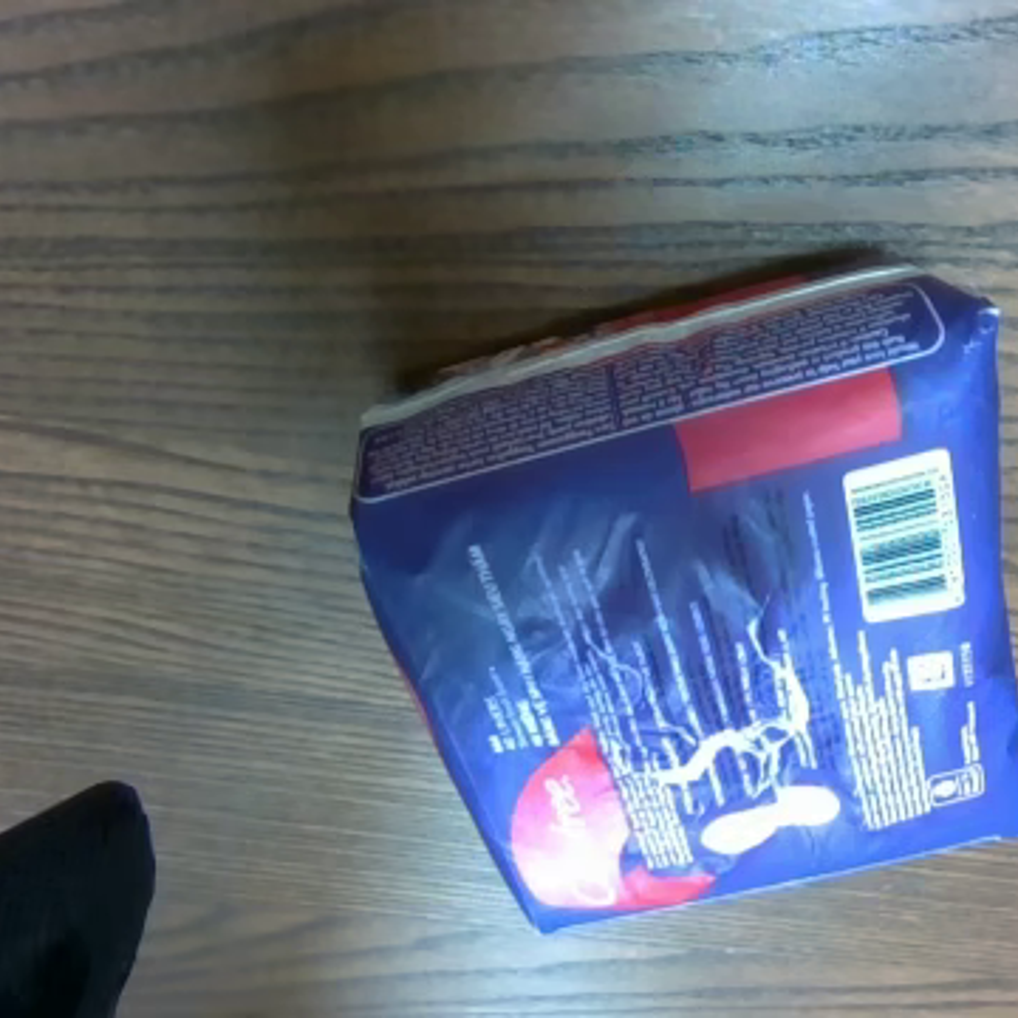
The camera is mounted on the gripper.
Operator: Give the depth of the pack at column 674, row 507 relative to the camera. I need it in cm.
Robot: Around 16.0 cm.
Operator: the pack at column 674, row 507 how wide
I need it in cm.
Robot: Around 11.4 cm.
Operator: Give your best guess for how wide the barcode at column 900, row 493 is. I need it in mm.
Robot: Around 18 mm.
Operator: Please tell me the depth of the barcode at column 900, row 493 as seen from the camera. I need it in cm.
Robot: Around 16.0 cm.
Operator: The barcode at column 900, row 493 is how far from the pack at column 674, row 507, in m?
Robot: Around 0.039 m.
